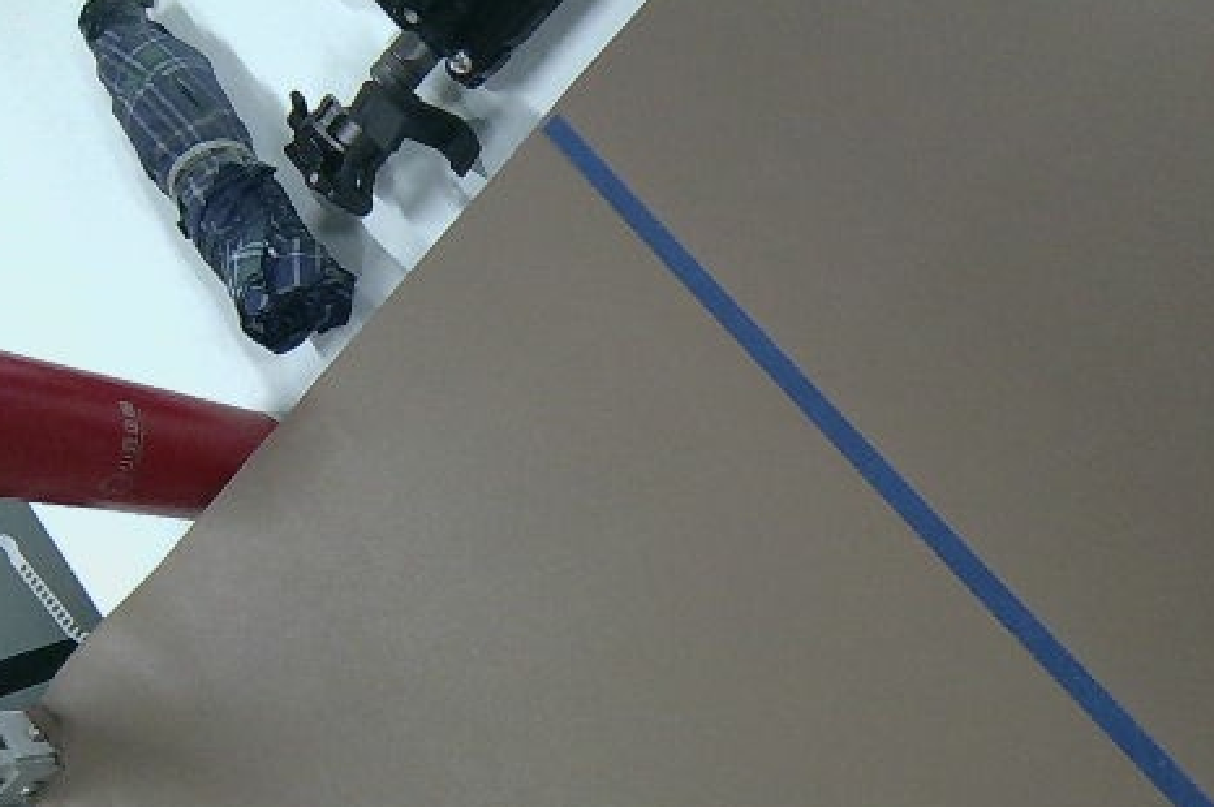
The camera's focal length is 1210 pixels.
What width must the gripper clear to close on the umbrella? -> ~5.0 centimetres
